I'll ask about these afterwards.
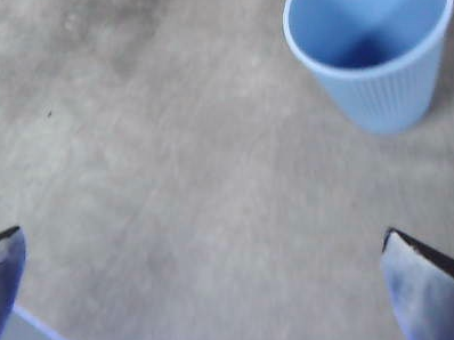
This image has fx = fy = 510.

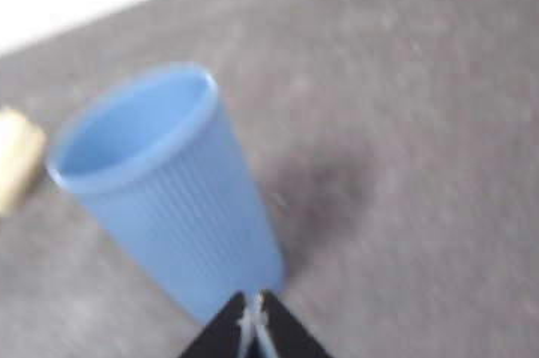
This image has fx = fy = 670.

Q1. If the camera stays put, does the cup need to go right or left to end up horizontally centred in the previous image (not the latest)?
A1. Left.

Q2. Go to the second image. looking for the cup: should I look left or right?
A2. Left.

